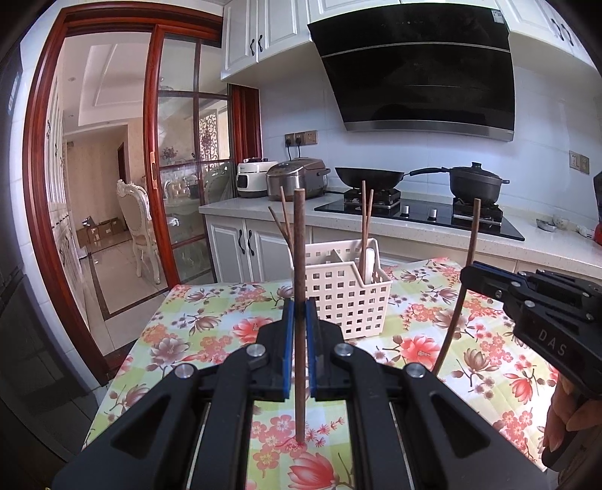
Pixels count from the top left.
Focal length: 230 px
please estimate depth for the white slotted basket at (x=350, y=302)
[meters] 0.328
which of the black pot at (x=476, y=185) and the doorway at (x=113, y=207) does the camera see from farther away doorway
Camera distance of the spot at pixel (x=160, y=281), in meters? 2.135
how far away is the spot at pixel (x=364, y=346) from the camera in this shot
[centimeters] 34.1
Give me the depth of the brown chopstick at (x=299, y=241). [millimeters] 120
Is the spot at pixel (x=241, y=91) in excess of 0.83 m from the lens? yes
